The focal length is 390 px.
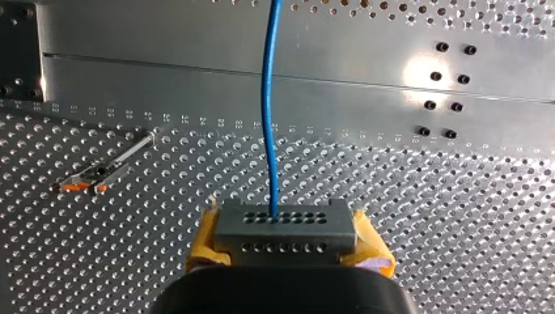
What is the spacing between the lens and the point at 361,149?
0.448m

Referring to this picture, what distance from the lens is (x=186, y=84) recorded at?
0.425 m

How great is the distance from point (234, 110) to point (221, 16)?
97mm

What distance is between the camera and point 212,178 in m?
0.457

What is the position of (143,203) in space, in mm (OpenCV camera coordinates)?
(-160, 42, 466)

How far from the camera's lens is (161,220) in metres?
0.473

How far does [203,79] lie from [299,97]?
0.105 m

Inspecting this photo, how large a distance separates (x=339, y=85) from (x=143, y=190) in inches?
10.00

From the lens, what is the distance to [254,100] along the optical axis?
1.412ft

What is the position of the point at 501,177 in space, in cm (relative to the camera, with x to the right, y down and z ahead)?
(26.0, 1.1, 46.2)

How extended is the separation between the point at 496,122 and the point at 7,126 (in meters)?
0.542

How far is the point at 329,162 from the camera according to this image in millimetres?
453

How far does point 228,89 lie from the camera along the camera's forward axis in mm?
427

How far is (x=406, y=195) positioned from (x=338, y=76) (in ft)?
0.536

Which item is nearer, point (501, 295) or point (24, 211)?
point (24, 211)

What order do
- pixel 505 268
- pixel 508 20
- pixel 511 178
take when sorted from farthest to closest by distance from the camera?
1. pixel 505 268
2. pixel 511 178
3. pixel 508 20

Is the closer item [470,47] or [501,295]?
[470,47]

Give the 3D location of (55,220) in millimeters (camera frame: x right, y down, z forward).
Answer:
(-267, 63, 474)

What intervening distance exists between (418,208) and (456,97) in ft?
0.443

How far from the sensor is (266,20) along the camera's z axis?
40.5 cm

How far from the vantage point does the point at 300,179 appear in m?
0.459

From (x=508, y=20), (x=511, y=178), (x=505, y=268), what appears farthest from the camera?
(x=505, y=268)
